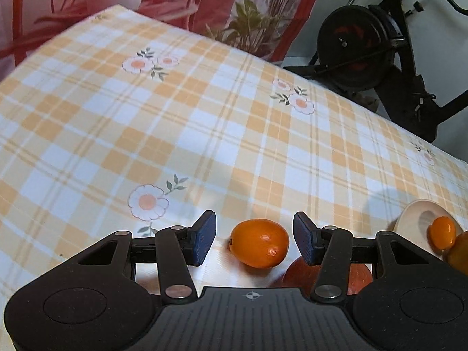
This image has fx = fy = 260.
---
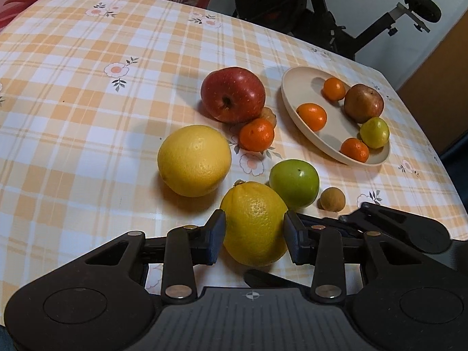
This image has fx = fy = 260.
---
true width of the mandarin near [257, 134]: 36 mm.
